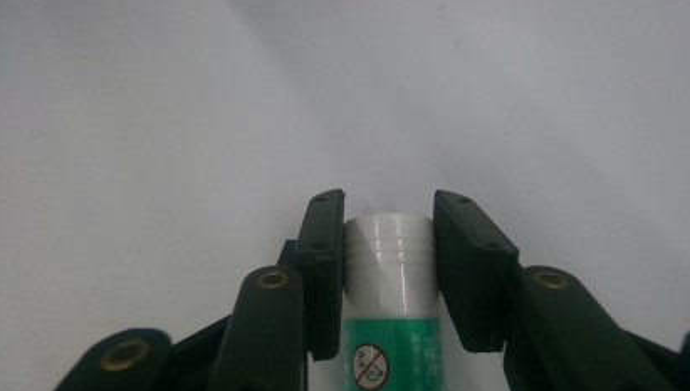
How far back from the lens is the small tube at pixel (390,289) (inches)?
3 in.
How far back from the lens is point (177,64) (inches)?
6 in.
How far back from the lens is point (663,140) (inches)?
5 in.
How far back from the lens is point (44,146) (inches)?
5 in.
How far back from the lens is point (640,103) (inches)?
5 in.
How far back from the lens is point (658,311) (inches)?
4 in.
